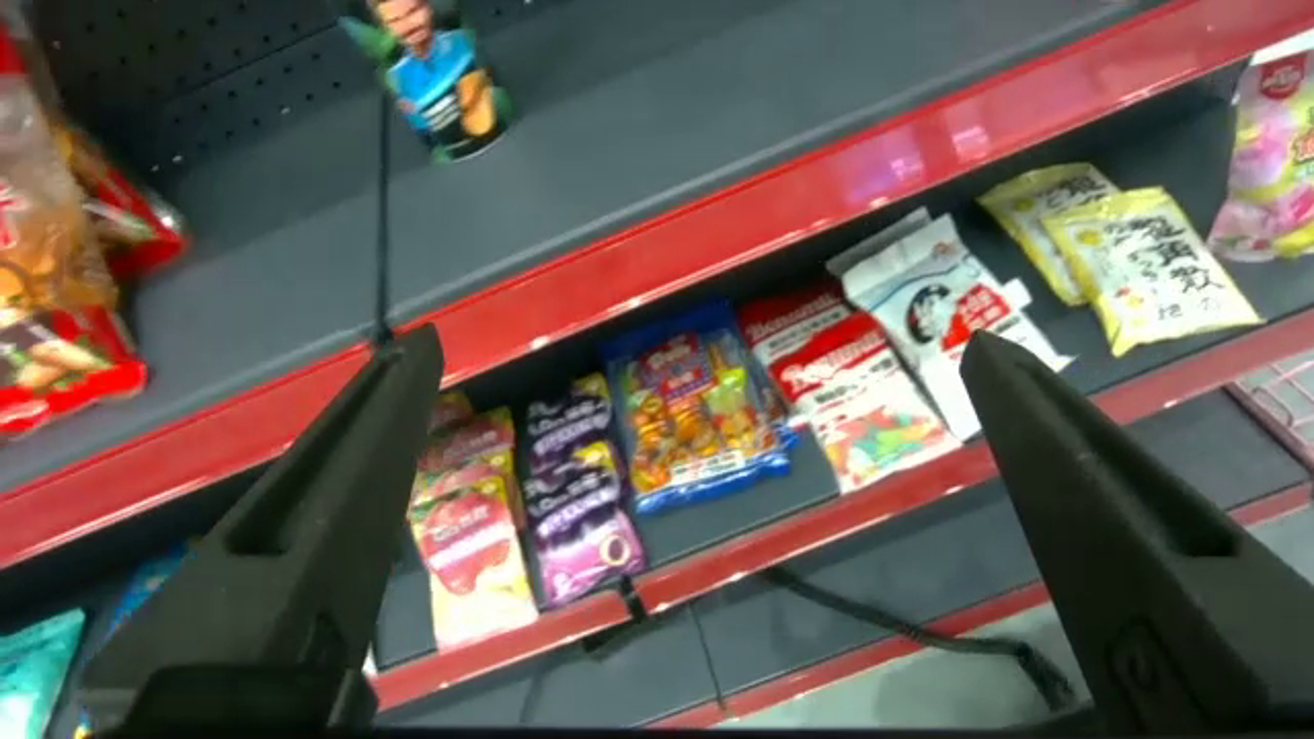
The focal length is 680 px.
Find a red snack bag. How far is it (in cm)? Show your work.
Position in the image: (846, 382)
Edge pixels: (819, 334), (901, 469)
Size in the image = √((901 − 819)² + (469 − 334)²) = 158 px
Actual size ≈ 16.6 cm
Depth = focal length × actual size ÷ size in the image = 680 × 16.6 ÷ 158 = 71.4 cm
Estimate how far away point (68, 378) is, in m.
0.40
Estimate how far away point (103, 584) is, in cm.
88.1
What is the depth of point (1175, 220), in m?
0.72
